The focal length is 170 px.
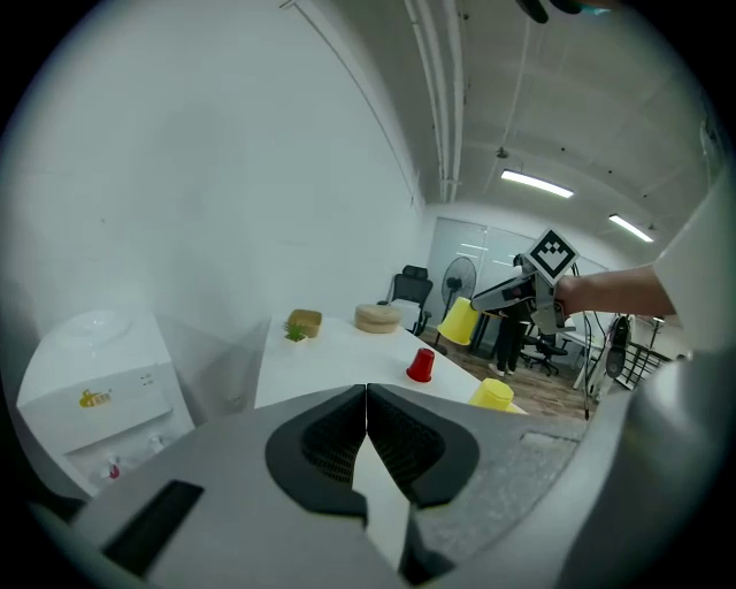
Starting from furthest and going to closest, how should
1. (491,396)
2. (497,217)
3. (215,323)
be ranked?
1. (497,217)
2. (215,323)
3. (491,396)

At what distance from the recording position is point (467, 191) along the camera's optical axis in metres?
3.16

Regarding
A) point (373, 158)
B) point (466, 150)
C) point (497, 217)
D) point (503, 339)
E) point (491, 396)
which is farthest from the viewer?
point (497, 217)

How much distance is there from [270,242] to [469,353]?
3093 millimetres

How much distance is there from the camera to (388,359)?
21.04 inches

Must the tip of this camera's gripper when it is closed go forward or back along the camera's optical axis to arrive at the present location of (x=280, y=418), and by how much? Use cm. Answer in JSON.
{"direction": "back", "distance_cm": 4.9}

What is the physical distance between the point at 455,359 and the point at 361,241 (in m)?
2.15

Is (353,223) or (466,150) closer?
(353,223)

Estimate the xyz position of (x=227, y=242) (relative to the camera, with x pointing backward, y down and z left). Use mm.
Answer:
(-465, -177, 462)

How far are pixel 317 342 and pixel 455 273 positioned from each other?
2.47 m

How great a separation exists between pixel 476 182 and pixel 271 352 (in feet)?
15.00

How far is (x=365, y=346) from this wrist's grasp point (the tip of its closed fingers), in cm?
50.0

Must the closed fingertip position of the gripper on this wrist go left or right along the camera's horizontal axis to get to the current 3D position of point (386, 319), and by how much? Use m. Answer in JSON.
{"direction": "right", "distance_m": 0.074}

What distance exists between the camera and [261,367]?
1.179 feet

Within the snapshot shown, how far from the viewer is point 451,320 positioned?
1.042 feet

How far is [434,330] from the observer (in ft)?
11.41

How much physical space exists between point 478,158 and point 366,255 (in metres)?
3.60

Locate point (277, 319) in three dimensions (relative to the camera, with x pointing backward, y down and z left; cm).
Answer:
(-66.0, 9.6, 36.9)

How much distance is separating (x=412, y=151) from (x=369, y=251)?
5.714 feet

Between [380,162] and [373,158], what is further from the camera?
[380,162]

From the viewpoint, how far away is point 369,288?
5.644ft

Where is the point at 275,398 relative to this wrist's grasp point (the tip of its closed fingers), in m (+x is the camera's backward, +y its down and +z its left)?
(-0.176, 0.148, 0.188)

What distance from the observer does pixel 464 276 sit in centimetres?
229.8

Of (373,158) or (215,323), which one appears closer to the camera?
(215,323)

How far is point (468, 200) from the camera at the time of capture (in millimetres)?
3180

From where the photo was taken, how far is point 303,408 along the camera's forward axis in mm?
71

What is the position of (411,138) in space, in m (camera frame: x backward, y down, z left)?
(-1.782, -2.070, -0.567)
